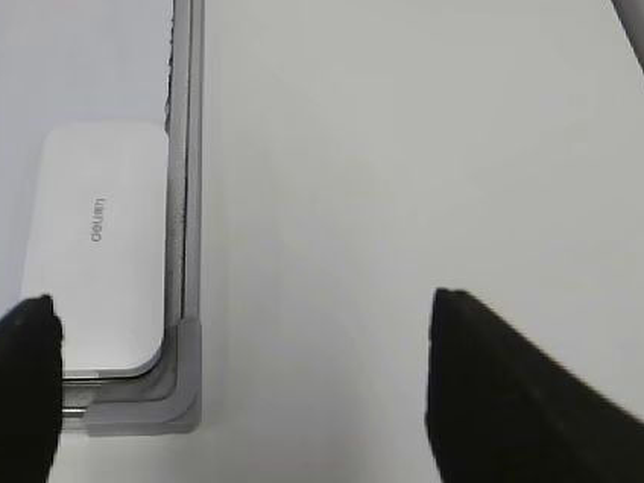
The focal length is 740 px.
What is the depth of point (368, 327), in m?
0.350
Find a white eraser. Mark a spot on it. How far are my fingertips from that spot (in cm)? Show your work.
Where the fingertips would meet: pixel (243, 344), depth ≈ 12.1 cm
White eraser: pixel (97, 245), depth ≈ 34.5 cm
Ahead = object depth - fingertip depth = 34.5 - 12.1 = 22.4 cm
Right of the fingertips ≈ -7.0 cm
Down from the fingertips ≈ 0.1 cm
Straight-line distance = √(ahead² + right² + down²) = √(22.4² + (-7.0)² + 0.1²) = 23.5 cm
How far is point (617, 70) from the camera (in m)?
0.459
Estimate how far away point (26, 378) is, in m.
0.100
